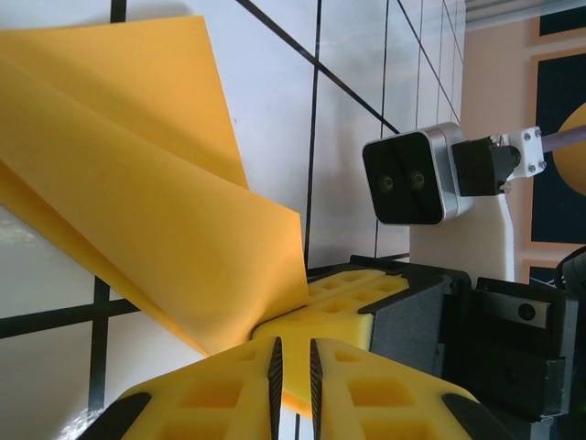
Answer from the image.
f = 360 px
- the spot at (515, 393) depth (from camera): 4.9 inches
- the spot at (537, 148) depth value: 6.1 inches
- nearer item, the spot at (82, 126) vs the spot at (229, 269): The spot at (82, 126)
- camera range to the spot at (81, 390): 3.3 inches
